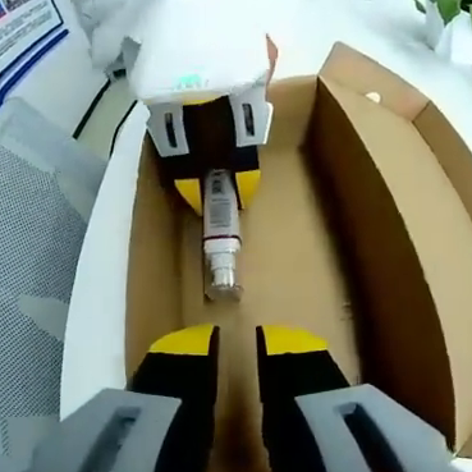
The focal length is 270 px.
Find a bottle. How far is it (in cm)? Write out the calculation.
Position in the image: (223, 237)
Edge pixels: (203, 234), (239, 234)
Apparent size = 239 - 203 = 36 px
Actual size ~ 2.8 cm
Distance = focal length * actual size / apparent size = 270 * 2.8 / 36 = 21.0 cm
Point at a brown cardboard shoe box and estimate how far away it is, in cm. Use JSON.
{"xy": [381, 247], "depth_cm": 15.3}
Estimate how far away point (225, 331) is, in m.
0.191
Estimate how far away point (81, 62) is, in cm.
166.1
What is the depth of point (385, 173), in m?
0.147
